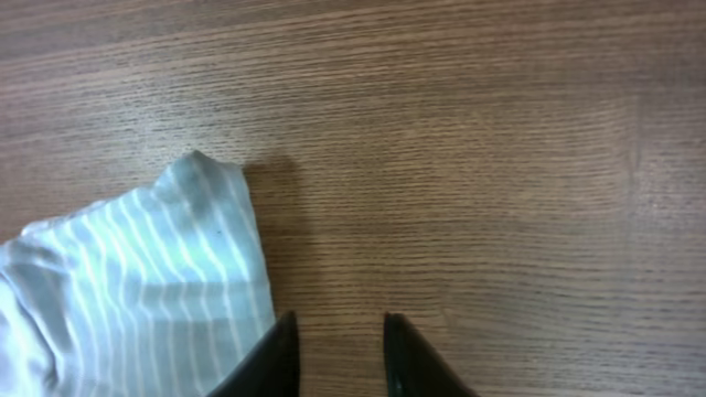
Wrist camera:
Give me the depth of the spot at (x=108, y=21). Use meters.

It's 0.177 m away.

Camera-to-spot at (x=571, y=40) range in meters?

Estimated at 0.145 m.

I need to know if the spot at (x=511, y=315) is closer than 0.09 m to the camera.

Nope.

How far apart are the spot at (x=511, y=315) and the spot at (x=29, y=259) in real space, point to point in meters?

0.230 m

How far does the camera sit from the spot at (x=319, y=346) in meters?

0.176 m from the camera.

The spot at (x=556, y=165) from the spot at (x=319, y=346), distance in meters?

Approximately 0.137 m.

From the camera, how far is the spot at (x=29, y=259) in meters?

Around 0.172 m.

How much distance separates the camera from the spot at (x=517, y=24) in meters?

I'd say 0.148 m.

